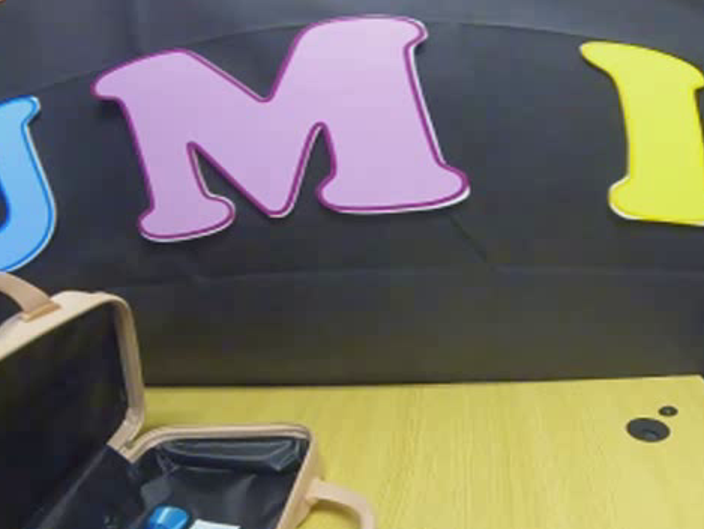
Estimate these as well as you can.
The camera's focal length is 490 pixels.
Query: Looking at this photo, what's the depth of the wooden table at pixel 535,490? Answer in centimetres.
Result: 40.2 cm
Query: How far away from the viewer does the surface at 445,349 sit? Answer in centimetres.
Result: 59.2 cm
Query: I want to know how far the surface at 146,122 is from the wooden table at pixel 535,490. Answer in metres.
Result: 0.609 m
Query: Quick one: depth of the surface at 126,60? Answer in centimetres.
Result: 46.1 cm
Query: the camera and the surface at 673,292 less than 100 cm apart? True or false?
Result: true
